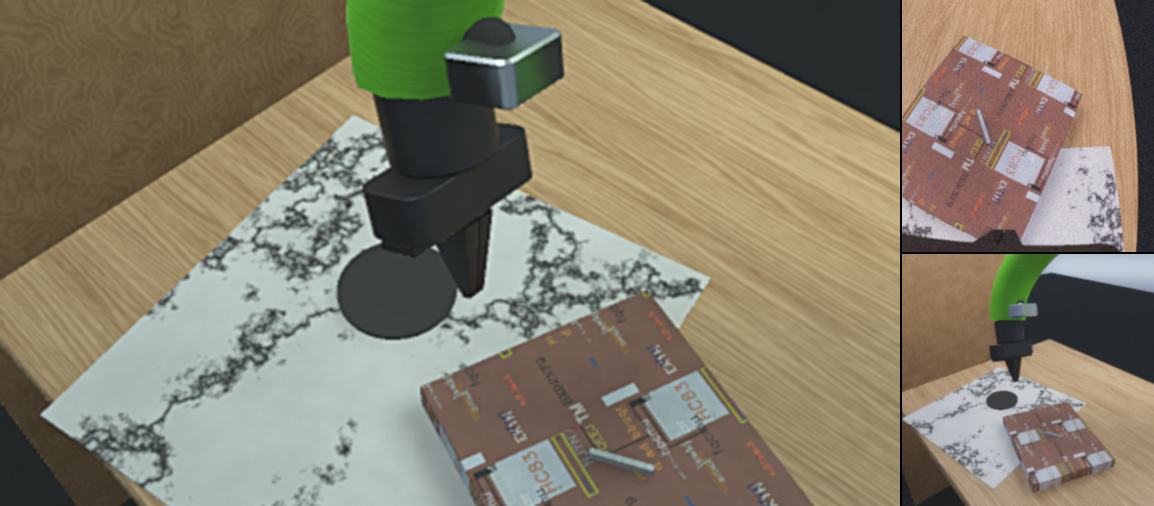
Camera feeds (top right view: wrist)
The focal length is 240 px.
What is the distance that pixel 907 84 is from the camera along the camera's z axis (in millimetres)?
280

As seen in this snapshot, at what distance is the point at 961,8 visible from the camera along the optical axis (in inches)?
13.64

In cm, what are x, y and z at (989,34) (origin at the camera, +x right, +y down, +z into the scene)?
(-5.6, -13.6, 33.6)

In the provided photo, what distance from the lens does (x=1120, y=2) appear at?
182.5cm

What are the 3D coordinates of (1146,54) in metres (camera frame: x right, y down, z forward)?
(0.905, -0.557, 1.632)

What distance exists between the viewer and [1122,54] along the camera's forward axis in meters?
0.39

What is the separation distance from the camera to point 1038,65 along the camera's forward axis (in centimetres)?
33.3

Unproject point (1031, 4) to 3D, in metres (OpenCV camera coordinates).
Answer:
(0.007, -0.212, 0.382)

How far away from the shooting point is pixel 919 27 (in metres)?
0.32

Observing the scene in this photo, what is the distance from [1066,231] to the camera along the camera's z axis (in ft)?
0.84

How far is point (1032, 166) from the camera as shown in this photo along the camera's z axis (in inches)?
9.89

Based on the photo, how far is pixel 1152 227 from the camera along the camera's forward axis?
1.14 metres
